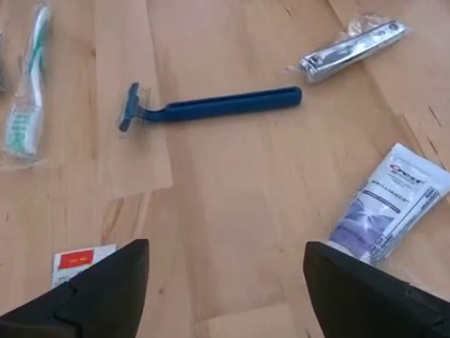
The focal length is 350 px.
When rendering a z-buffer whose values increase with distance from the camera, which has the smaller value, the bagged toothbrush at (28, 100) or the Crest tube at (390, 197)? the Crest tube
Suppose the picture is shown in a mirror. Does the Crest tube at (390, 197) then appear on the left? yes
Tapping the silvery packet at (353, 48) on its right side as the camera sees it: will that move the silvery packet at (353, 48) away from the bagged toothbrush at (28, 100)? no
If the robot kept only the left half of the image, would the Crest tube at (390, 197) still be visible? no
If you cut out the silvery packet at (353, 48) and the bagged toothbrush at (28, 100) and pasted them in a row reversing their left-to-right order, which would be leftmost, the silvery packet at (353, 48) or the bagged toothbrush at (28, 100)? the silvery packet
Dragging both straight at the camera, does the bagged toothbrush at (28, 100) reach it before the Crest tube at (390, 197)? no
